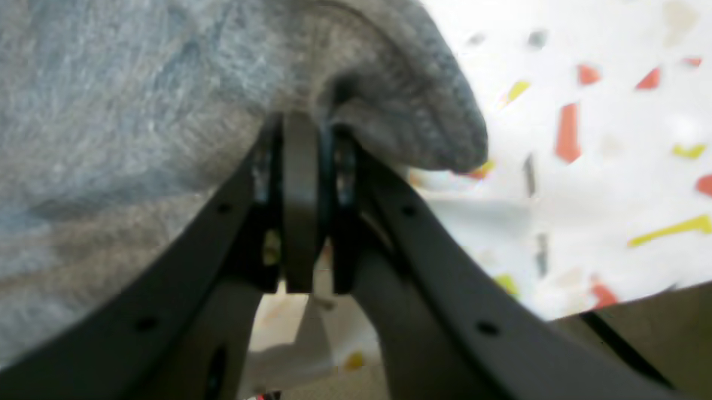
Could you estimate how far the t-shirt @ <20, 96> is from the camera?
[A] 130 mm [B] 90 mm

A

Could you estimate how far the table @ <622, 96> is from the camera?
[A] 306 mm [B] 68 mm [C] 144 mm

C

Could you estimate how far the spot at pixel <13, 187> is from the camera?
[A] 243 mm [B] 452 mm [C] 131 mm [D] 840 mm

C

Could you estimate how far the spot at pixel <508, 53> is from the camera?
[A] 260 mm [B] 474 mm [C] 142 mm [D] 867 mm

C

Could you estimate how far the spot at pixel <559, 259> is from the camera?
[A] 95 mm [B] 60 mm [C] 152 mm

C

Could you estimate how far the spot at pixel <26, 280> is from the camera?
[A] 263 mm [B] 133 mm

B

